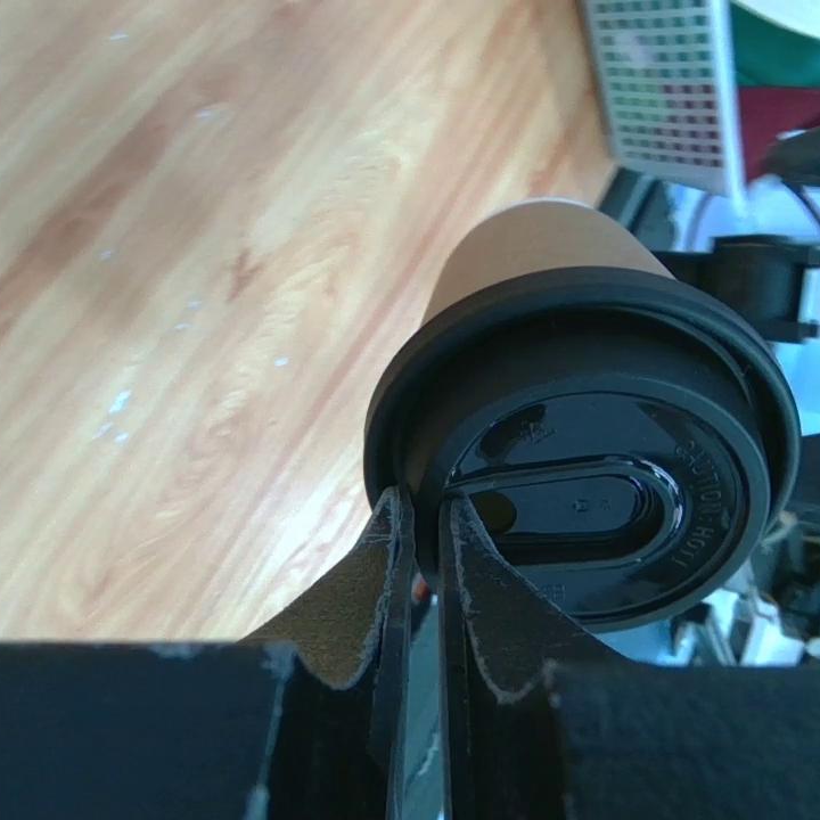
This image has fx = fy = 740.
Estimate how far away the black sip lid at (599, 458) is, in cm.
15.1
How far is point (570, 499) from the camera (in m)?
0.15
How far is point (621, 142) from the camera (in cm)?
54.3
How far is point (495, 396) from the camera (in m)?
0.13
